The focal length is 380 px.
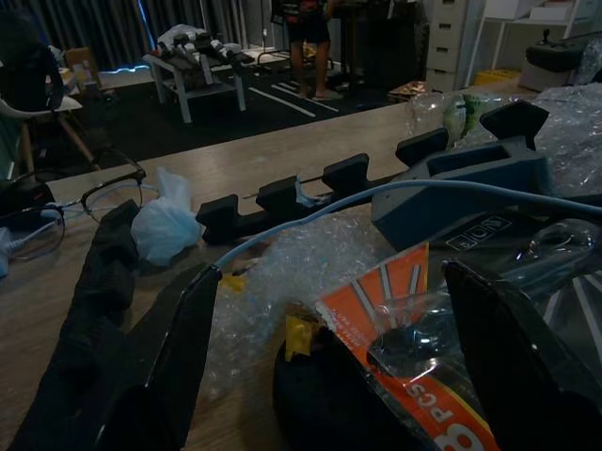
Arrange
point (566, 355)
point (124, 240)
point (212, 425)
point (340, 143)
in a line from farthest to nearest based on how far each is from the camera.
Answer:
point (340, 143)
point (124, 240)
point (212, 425)
point (566, 355)

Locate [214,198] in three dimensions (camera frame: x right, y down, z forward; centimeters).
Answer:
(-9.5, -2.3, 41.1)

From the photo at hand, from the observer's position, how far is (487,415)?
0.277ft

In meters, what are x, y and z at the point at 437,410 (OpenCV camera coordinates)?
(0.045, 0.063, 0.126)

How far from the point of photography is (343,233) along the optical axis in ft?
0.845

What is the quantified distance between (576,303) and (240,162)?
40.0 cm

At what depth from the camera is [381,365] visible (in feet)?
0.478

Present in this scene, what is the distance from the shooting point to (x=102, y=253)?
27.9cm

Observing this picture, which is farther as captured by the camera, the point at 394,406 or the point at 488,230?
the point at 488,230

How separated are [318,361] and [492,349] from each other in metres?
0.113

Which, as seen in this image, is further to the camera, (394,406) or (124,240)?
(124,240)

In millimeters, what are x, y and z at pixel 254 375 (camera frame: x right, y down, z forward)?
(-26, 82, 199)

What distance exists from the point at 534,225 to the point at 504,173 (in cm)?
3.2

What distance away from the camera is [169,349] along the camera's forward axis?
0.072m

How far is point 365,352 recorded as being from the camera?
153 mm

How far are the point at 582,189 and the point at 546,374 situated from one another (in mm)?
191

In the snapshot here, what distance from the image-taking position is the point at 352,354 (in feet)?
0.516

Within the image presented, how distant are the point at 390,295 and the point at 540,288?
0.214 feet

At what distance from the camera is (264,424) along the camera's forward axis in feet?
0.595

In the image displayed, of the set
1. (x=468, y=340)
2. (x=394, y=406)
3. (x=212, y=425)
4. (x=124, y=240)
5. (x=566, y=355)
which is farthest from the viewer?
(x=124, y=240)

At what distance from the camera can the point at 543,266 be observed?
0.575 feet

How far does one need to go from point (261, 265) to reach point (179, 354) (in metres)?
0.166

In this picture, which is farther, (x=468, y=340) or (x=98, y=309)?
(x=98, y=309)
